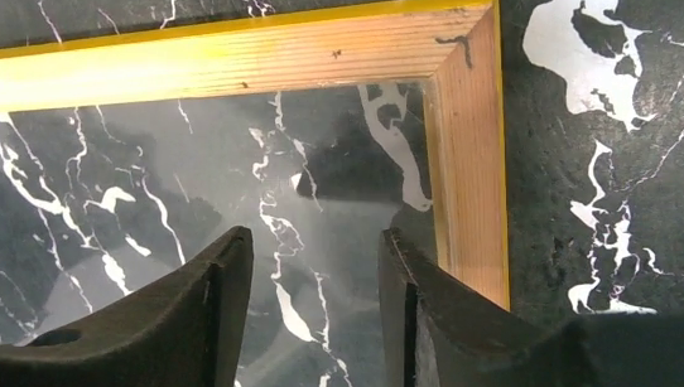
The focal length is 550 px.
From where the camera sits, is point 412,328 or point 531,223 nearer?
point 412,328

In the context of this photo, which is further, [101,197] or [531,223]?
[101,197]

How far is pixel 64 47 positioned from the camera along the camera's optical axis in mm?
172

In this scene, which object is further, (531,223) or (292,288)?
(292,288)

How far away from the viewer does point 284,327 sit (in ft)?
0.67

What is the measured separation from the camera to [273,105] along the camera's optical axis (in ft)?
0.53

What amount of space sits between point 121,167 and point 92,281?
61 mm

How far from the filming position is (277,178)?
0.17 metres

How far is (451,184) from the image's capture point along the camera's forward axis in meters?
0.15

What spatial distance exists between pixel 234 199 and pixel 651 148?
0.12 m

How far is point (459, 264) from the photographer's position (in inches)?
6.44

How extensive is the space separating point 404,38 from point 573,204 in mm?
67

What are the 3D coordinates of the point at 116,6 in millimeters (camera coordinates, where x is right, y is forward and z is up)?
(-68, 162, 56)

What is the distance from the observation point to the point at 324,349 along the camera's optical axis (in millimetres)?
204

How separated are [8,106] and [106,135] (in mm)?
36

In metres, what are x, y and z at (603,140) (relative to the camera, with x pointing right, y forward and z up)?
(0.068, 0.141, 0.014)

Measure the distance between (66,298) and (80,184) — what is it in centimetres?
6.2

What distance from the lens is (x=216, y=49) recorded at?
0.15m

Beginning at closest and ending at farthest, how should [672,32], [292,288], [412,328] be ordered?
[412,328] → [672,32] → [292,288]

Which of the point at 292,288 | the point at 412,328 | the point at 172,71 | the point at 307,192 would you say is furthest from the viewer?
the point at 292,288

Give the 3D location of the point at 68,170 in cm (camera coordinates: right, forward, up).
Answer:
(-10.0, 19.8, 0.8)

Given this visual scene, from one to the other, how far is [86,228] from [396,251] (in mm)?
141

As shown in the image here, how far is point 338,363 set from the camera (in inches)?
8.09
